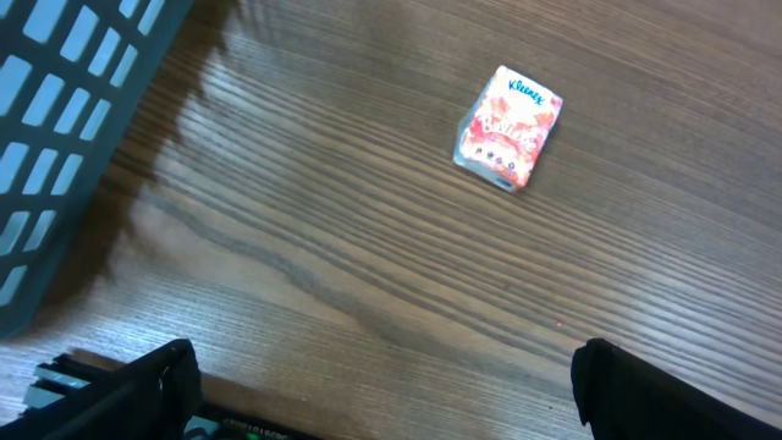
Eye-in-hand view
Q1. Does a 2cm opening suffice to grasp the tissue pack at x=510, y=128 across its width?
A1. No.

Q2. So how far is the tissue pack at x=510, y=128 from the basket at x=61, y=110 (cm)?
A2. ~26.4cm.

